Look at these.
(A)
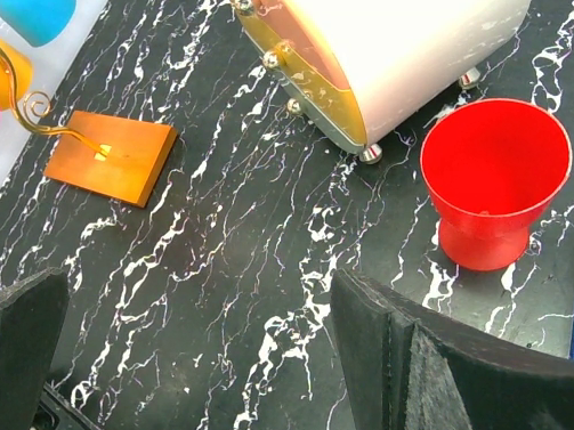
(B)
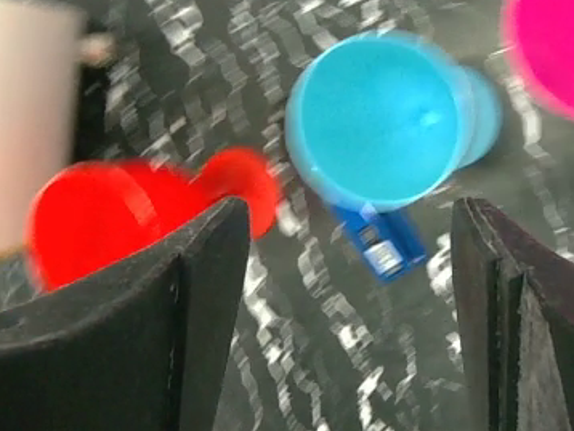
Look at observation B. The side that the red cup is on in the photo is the left.
